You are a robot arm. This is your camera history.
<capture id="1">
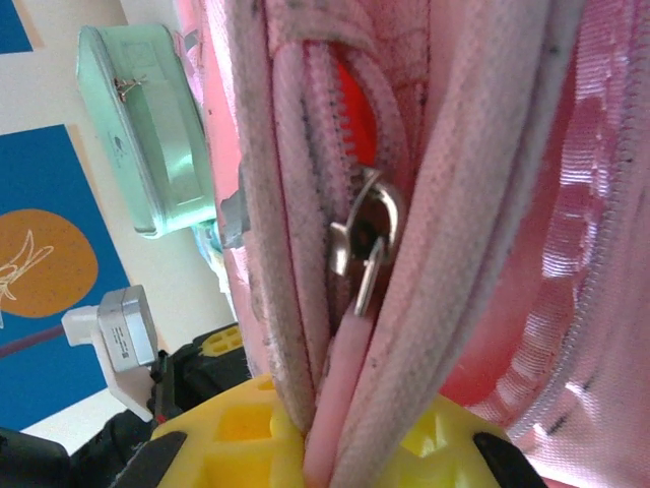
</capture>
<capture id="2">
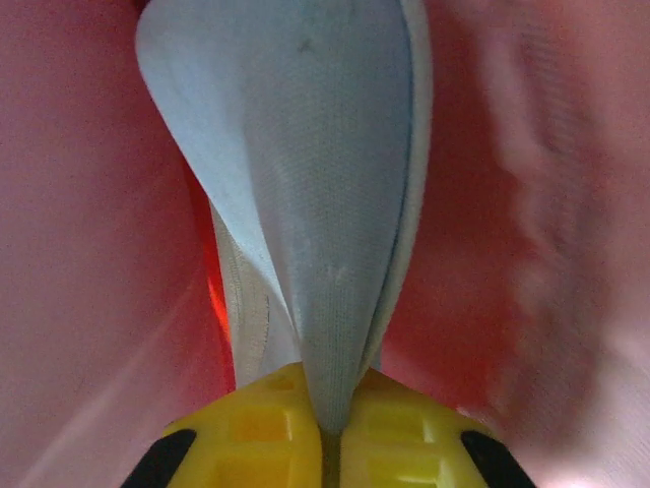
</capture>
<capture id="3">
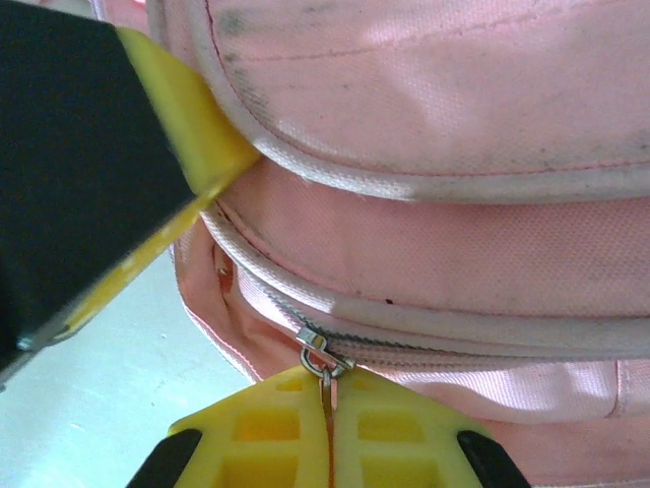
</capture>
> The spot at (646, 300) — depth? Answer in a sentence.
Measured from the camera, the spot at (646, 300) is 71 millimetres away.
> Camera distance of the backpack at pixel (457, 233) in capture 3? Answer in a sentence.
The range from the camera to the backpack at pixel (457, 233) in capture 3 is 80 millimetres.
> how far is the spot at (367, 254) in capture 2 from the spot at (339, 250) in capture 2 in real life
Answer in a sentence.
Going straight from the spot at (339, 250) in capture 2 to the spot at (367, 254) in capture 2 covers 5 millimetres.
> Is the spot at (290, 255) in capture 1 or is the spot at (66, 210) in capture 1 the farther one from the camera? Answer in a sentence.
When the spot at (290, 255) in capture 1 and the spot at (66, 210) in capture 1 are compared by camera distance, the farther is the spot at (66, 210) in capture 1.
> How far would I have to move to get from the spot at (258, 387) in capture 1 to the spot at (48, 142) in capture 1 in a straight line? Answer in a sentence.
As the crow flies, the spot at (258, 387) in capture 1 to the spot at (48, 142) in capture 1 is 685 millimetres.
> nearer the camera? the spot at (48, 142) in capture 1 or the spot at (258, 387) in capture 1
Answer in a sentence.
Between the spot at (48, 142) in capture 1 and the spot at (258, 387) in capture 1, the lens is nearest to the spot at (258, 387) in capture 1.
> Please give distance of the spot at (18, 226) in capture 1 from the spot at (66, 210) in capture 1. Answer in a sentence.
The real-world distance between the spot at (18, 226) in capture 1 and the spot at (66, 210) in capture 1 is approximately 66 millimetres.
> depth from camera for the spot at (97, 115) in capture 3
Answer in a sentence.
The depth of the spot at (97, 115) in capture 3 is 69 millimetres.
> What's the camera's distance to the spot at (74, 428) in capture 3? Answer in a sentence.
From the lens, the spot at (74, 428) in capture 3 is about 212 millimetres away.
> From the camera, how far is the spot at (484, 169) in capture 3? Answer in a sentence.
In camera coordinates, the spot at (484, 169) in capture 3 has a depth of 71 millimetres.
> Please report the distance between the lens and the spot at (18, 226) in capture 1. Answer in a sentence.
Relative to the camera, the spot at (18, 226) in capture 1 sits at a depth of 583 millimetres.
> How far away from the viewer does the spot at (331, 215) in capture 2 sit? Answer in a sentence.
The spot at (331, 215) in capture 2 is at a depth of 74 millimetres.
